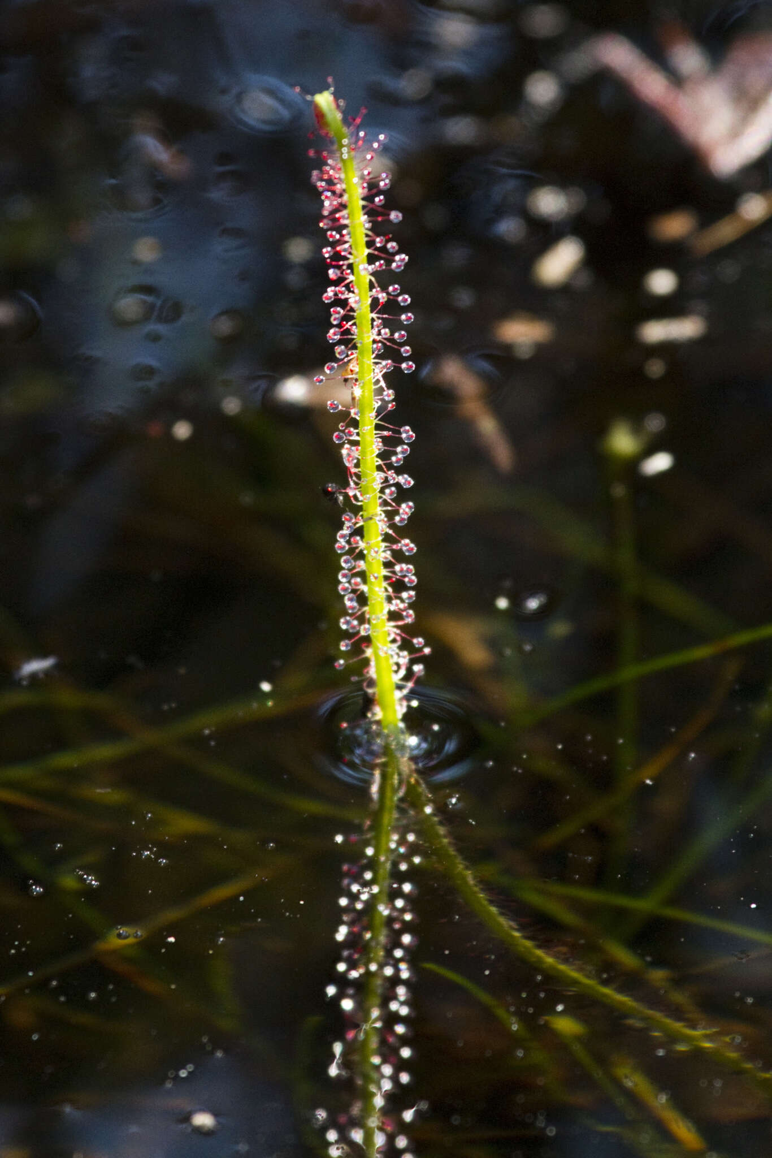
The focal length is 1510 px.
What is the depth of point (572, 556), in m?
0.127
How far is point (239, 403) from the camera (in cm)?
14.1
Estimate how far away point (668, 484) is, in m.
0.130
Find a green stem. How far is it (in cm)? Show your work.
Pixel: (365, 420)
Edge pixels: (328, 91), (388, 731)
Size in pixels = √((388 - 328)² + (731 - 91)²) = 643 px
Actual size ≈ 4.2 cm
Depth = focal length × actual size / size in pixels = 1510 × 4.2 / 643 = 9.9 cm
